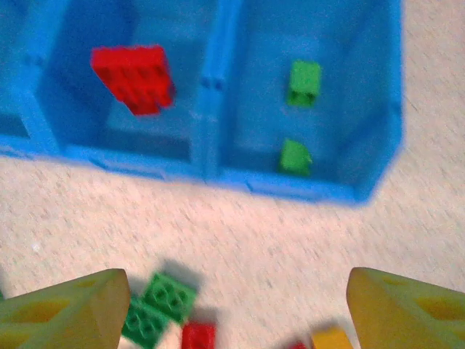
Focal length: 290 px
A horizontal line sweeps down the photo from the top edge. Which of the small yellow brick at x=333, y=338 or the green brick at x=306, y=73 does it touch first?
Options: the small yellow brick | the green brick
the green brick
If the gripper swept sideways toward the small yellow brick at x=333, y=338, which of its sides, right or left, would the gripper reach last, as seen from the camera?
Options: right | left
right
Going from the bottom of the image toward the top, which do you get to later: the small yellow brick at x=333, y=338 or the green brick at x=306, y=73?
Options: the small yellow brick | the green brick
the green brick
